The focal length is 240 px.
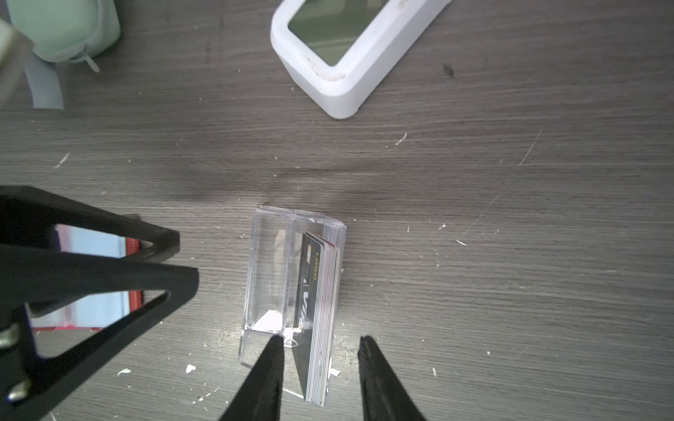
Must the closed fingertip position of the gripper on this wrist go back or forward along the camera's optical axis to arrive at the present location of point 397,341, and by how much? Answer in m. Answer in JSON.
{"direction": "forward", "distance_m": 0.094}

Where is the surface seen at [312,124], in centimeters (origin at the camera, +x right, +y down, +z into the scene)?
(-1.4, -6.9, 20.1)

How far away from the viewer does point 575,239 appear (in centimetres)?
16.6

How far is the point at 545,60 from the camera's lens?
0.554ft

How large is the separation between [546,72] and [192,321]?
34.7cm

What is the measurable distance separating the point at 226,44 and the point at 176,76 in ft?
0.190

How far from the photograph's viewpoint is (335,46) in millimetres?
150

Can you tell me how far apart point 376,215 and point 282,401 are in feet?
0.569

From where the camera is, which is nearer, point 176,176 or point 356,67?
point 356,67

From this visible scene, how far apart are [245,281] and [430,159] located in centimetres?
18.5

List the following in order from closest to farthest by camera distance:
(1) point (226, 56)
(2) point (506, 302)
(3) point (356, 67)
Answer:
(3) point (356, 67) < (2) point (506, 302) < (1) point (226, 56)

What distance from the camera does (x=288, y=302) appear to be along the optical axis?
0.205 meters

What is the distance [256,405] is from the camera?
0.207ft

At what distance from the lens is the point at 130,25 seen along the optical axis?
0.237 meters

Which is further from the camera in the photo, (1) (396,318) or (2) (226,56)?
(2) (226,56)

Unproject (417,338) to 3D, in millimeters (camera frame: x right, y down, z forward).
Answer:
(71, 93, 186)

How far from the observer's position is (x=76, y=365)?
8.9 centimetres

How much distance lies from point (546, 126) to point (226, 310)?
29.2cm

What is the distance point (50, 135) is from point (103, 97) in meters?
0.080

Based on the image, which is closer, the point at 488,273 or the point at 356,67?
the point at 356,67

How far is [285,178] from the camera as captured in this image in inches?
8.11

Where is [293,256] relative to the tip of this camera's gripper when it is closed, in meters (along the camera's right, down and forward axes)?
(-0.030, -0.015, 0.106)

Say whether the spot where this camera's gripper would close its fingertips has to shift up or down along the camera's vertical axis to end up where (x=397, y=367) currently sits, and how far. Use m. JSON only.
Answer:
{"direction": "down", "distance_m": 0.066}

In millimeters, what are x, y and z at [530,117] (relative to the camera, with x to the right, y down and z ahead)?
(146, -63, 171)

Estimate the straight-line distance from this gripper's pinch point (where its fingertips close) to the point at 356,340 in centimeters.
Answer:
11.4

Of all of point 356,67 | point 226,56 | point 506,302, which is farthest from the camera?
point 226,56

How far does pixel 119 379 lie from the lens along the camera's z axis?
240 millimetres
